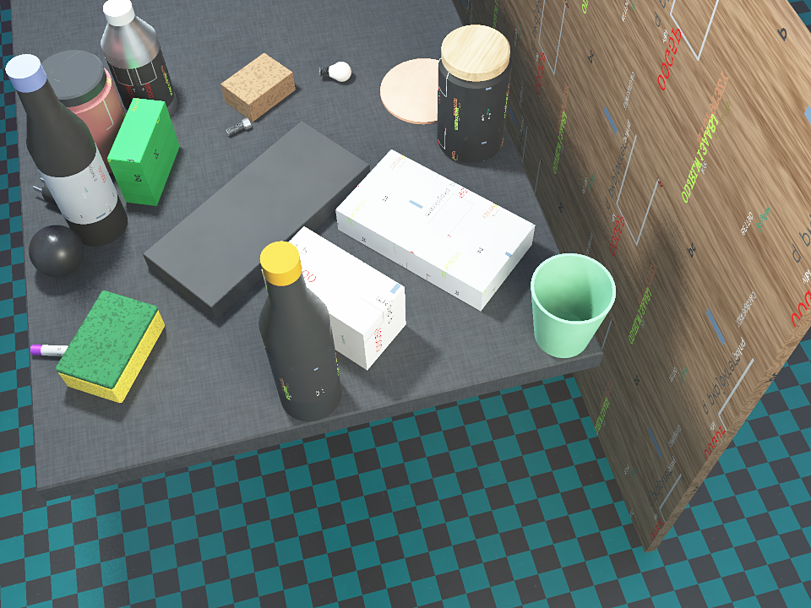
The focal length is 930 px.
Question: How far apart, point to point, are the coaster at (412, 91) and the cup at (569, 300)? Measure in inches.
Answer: 13.5

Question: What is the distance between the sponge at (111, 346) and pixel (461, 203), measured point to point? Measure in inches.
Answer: 15.0

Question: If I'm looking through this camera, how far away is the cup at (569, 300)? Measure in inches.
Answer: 36.6

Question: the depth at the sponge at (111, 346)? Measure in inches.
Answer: 35.2

